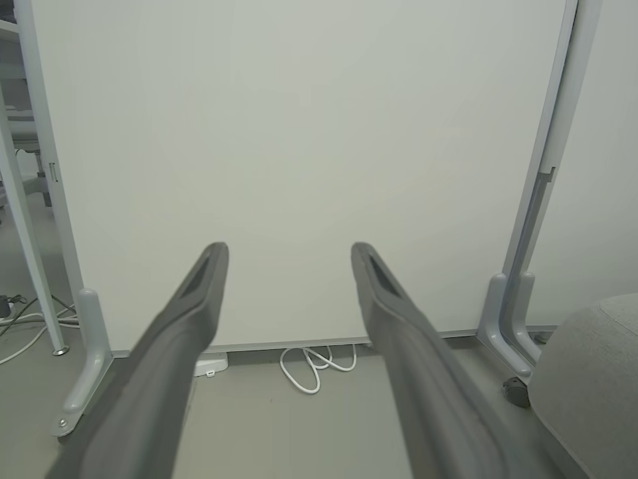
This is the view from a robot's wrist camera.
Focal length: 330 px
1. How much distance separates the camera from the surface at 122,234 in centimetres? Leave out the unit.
62.8
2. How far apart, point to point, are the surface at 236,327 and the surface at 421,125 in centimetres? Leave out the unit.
59.4
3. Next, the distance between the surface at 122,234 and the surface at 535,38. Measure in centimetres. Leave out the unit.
89.4
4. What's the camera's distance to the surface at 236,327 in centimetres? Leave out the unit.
75.2
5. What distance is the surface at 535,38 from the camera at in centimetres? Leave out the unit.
61.2
